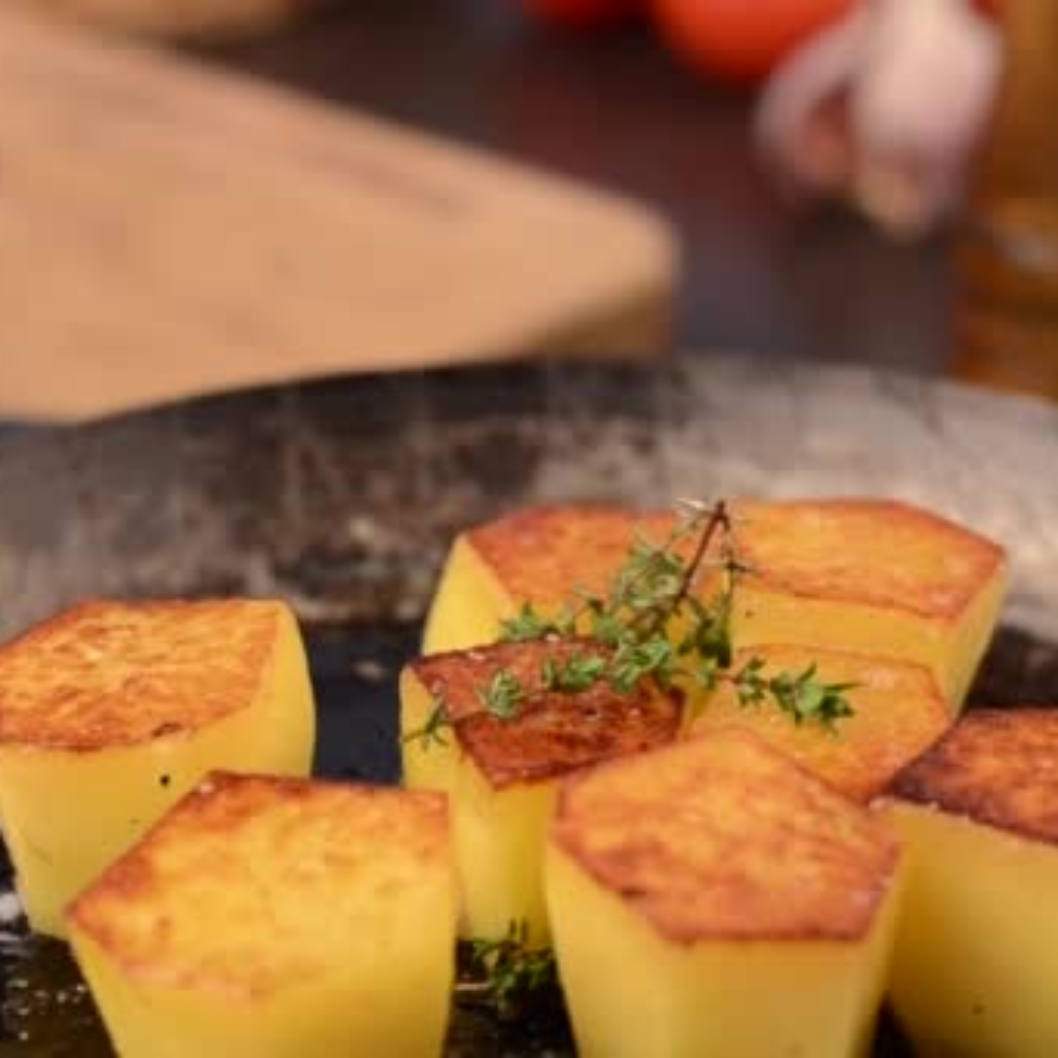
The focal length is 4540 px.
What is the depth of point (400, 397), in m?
0.701
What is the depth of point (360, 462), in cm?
69.8
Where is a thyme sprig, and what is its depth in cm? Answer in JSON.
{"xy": [657, 632], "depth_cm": 59.1}
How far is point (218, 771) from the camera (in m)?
0.569
